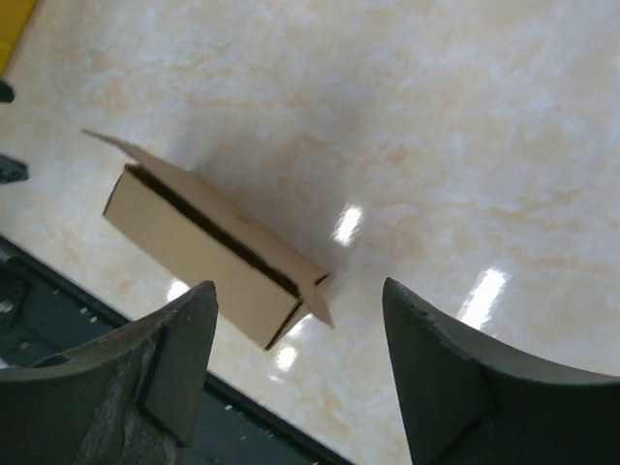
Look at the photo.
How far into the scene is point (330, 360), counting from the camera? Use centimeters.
36.4 cm

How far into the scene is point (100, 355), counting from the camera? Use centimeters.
7.6 cm

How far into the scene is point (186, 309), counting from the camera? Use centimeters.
10.9 cm

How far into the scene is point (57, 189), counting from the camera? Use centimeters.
44.2 cm

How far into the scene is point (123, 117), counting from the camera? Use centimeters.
41.8 cm

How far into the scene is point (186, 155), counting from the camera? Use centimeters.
39.9 cm

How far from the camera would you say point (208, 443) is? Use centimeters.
39.2 cm

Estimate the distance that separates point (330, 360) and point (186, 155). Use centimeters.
25.6 cm

